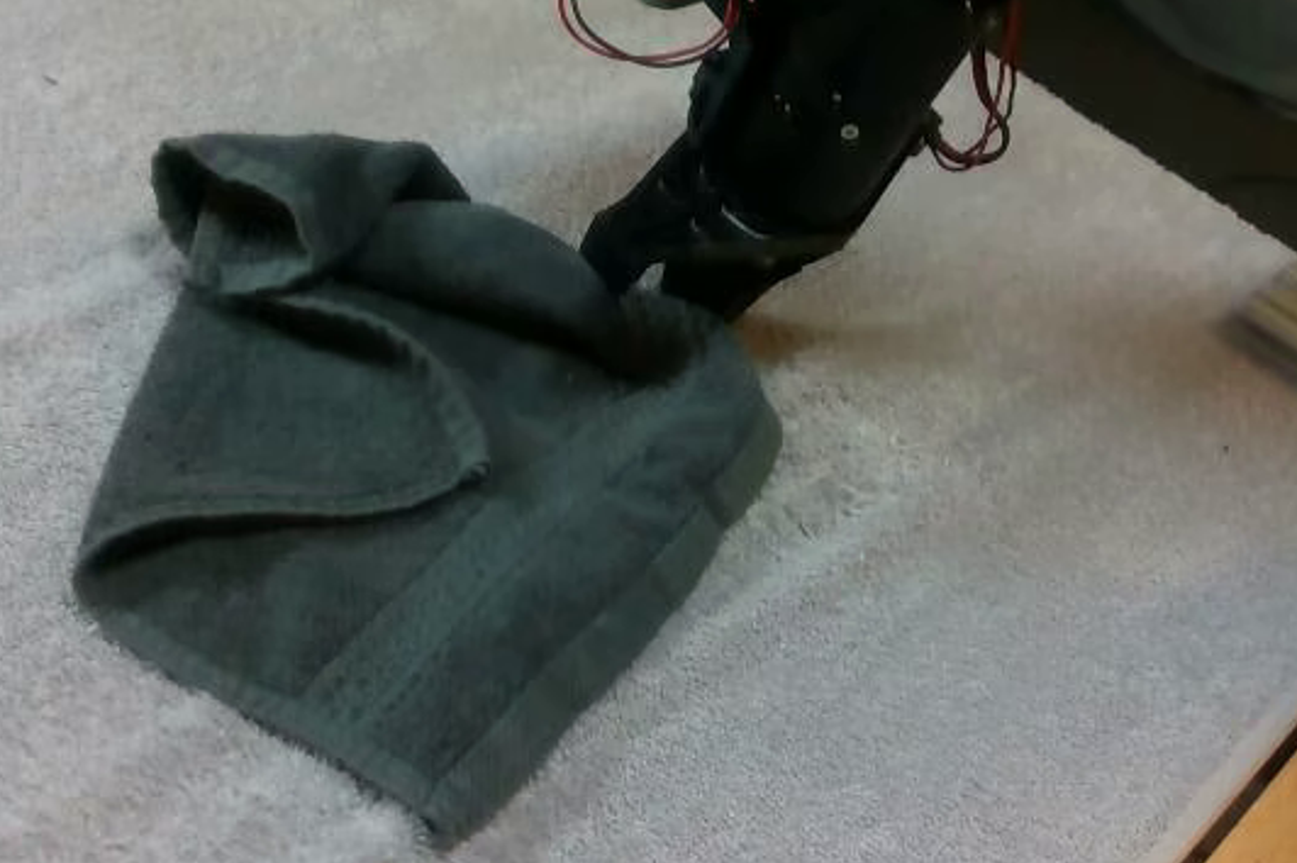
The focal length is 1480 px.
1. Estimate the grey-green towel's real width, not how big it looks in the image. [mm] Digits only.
173
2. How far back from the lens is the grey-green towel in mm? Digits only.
433
